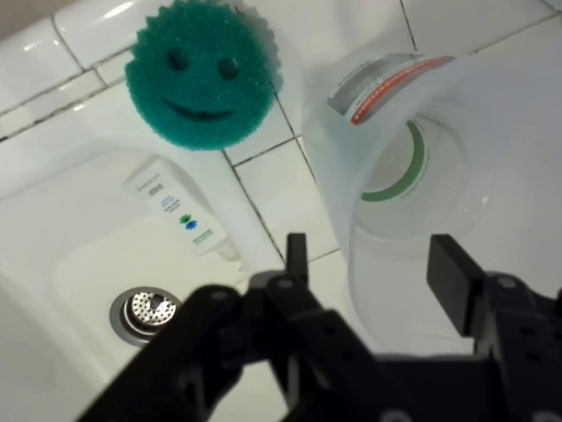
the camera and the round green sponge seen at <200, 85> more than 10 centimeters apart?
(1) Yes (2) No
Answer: (1) Yes
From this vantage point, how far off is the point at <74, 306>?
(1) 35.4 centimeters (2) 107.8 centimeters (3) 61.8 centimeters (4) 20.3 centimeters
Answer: (3) 61.8 centimeters
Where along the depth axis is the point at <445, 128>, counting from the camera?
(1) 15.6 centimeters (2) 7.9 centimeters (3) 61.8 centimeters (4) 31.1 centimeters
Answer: (4) 31.1 centimeters
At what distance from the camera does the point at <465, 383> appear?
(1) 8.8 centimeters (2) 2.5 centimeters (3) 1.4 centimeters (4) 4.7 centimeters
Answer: (1) 8.8 centimeters
